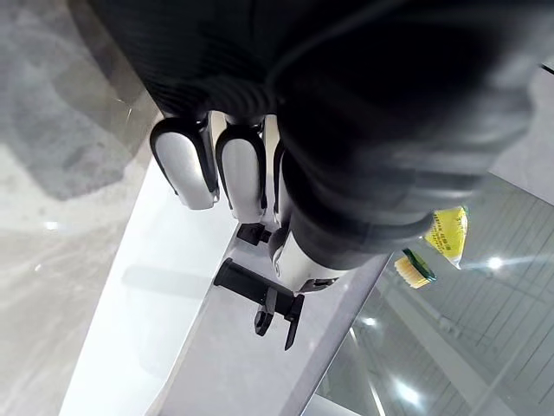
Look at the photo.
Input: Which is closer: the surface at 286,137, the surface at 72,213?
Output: The surface at 286,137
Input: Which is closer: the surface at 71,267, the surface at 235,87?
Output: The surface at 235,87
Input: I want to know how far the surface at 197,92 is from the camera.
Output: 7.7cm
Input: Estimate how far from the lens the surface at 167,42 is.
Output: 6.2cm
